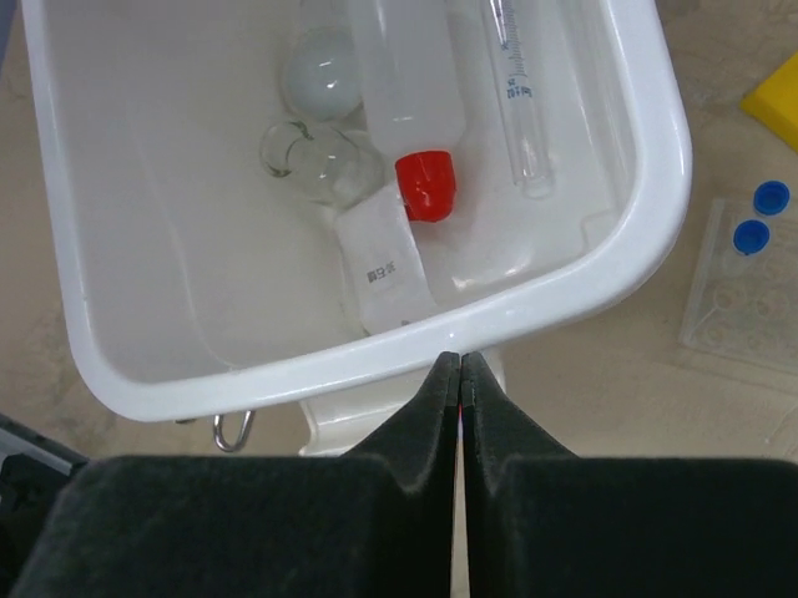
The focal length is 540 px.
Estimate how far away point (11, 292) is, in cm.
48.6
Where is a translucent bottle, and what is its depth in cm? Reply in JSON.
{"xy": [399, 28], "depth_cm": 31.2}
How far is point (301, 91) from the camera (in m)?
0.35
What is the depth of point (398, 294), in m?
0.32
